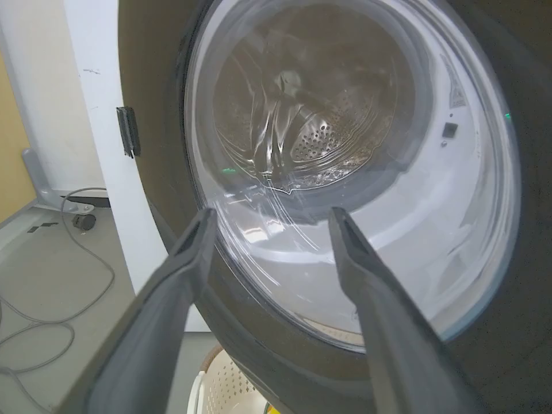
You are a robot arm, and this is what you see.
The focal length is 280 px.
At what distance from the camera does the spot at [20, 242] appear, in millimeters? about 864 millimeters
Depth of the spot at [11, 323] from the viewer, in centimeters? about 62.5 centimeters
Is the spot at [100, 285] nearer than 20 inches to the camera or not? no
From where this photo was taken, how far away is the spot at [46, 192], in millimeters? about 926 millimeters
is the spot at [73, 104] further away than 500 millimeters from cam yes
